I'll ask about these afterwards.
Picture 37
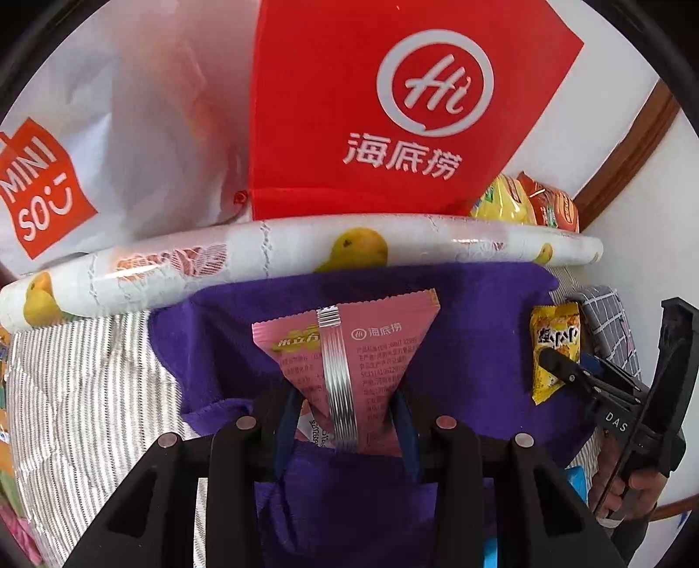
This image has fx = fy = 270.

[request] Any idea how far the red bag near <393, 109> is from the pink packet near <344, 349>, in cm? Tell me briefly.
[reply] Roughly 15.1 cm.
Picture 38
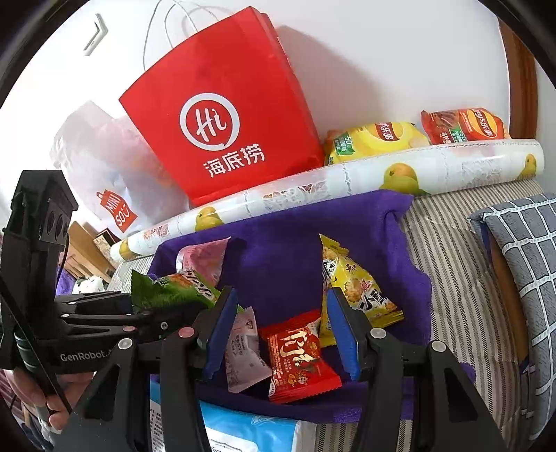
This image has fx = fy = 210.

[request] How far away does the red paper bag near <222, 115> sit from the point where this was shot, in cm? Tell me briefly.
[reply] Roughly 22.5 cm.
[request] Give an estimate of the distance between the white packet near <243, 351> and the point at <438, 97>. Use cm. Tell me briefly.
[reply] Roughly 47.1 cm.
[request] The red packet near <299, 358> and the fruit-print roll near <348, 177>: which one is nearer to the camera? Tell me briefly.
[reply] Pretty sure it's the red packet.
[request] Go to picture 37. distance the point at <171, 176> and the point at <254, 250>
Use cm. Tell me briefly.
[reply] Best guess: 7.9 cm.
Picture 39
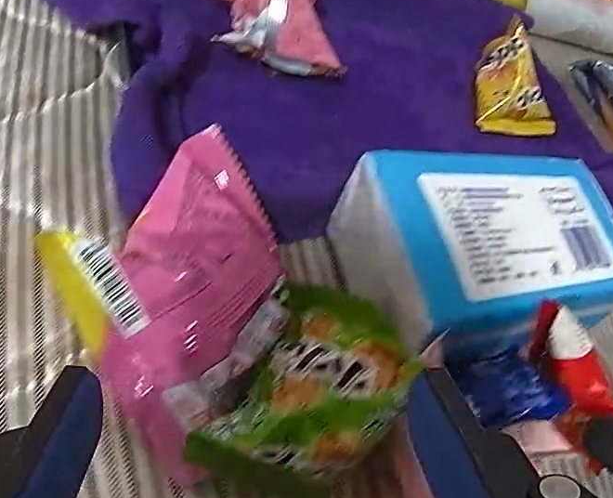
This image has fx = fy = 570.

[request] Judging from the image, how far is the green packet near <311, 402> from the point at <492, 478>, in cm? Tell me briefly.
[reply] Close to 10.1 cm.
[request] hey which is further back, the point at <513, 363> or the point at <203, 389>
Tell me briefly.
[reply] My answer is the point at <513, 363>.
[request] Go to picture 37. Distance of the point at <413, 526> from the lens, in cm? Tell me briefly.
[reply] I'd say 13.0 cm.
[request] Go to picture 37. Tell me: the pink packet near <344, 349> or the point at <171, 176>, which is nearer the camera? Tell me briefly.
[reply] The pink packet near <344, 349> is closer to the camera.
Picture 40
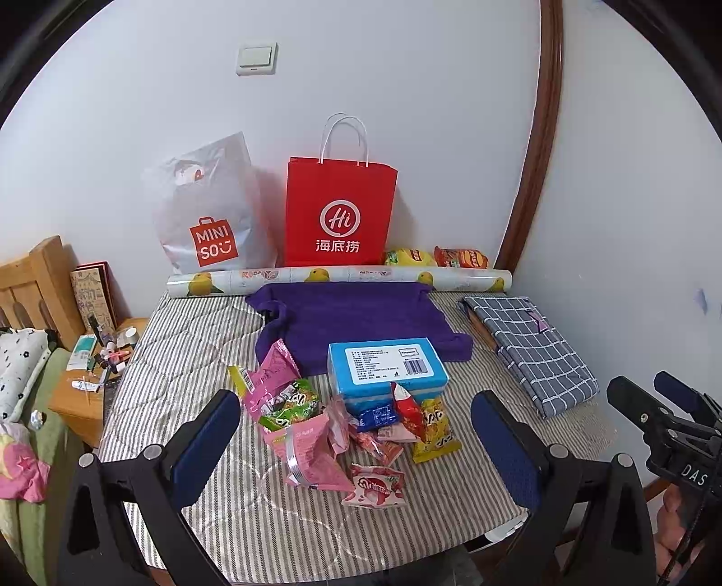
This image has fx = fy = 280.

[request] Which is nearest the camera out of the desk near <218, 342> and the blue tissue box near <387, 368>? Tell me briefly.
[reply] the blue tissue box
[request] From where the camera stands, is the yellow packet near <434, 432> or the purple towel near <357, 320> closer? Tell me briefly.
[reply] The yellow packet is closest.
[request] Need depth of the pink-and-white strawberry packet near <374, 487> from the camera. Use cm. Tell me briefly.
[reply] Around 26.4 cm.
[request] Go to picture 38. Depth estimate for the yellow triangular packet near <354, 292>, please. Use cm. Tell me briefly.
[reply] That's 14.1 cm.
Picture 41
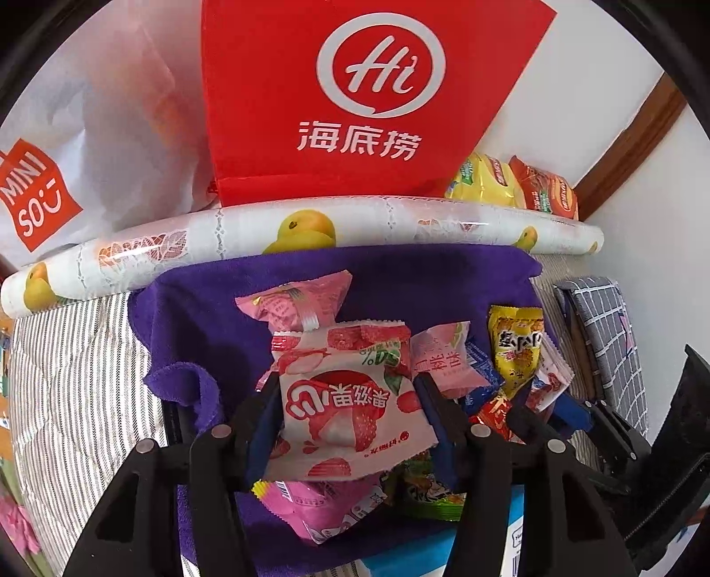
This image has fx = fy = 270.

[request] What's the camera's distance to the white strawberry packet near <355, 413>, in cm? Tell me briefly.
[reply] It's roughly 9.4 cm from the lens.
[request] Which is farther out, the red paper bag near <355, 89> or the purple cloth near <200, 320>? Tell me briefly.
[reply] The purple cloth, by depth.
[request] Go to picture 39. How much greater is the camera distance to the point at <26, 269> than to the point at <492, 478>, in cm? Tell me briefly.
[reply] Just about 14.9 cm.
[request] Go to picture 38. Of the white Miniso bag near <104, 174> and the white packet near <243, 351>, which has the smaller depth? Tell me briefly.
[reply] The nearer one is the white packet.
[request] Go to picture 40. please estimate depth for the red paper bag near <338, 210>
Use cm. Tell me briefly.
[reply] It's roughly 55.2 cm from the lens.
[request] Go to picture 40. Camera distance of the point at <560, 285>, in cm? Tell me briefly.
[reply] I'd say 64.5 cm.
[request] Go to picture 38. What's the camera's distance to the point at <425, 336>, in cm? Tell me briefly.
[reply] Looks like 10.9 cm.
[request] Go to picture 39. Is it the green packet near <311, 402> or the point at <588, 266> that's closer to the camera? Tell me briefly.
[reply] The green packet near <311, 402>, by the look of it.
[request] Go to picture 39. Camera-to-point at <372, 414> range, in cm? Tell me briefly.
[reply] 17.2 cm or so.
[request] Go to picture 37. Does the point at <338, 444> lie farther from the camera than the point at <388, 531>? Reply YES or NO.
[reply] NO.
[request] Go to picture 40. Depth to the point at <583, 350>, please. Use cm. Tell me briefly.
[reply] That's 56.5 cm.
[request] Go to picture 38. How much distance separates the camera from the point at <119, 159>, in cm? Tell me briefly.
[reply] Depth: 26.7 cm.
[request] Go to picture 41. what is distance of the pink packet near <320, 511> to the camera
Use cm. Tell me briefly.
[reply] Its depth is about 10.4 cm.
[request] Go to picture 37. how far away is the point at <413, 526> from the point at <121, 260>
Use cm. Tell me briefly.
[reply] My estimate is 25.7 cm.
